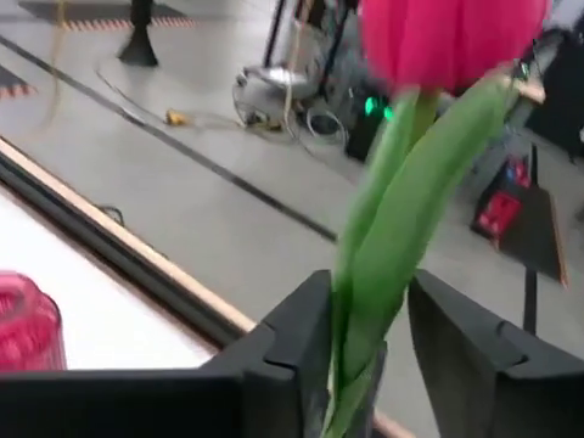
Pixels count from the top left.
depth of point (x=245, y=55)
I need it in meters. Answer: Point (x=245, y=55) sits about 3.730 meters away.
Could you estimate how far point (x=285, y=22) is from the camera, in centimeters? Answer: The depth is 336.4 centimeters.
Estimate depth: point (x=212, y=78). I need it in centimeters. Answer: That's 311.8 centimeters.
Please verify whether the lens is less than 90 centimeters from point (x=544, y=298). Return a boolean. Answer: false
